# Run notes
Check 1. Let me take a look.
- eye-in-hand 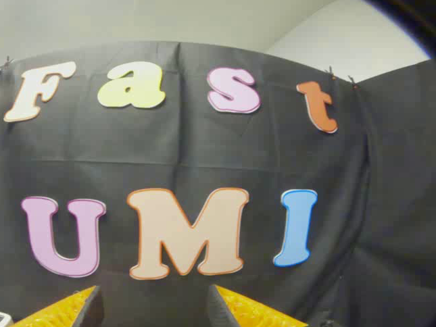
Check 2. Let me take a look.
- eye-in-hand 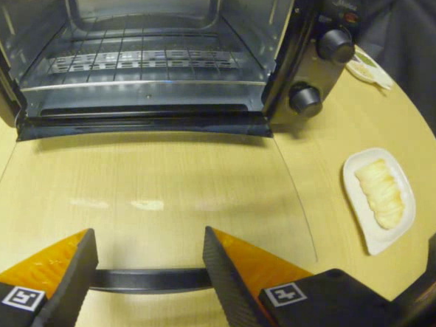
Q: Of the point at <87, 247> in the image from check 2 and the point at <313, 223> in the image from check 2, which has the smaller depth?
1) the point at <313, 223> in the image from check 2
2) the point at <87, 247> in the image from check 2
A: 2
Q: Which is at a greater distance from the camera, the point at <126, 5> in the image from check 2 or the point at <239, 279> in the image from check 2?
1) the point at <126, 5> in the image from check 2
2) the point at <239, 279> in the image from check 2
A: 1
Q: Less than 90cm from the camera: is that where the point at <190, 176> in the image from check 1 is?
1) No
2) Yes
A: 2
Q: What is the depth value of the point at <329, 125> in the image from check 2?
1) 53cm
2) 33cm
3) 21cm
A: 2
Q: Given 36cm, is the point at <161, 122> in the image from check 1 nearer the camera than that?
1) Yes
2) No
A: 2
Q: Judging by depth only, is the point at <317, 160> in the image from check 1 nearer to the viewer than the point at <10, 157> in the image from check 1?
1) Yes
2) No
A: 2
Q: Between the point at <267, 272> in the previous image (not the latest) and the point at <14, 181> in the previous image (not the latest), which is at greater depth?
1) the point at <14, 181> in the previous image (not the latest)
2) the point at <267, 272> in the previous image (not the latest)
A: 2
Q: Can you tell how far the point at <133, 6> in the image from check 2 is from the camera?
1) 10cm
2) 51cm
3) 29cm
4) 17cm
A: 3
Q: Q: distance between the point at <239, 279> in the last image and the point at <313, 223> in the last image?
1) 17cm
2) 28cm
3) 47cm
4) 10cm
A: 1
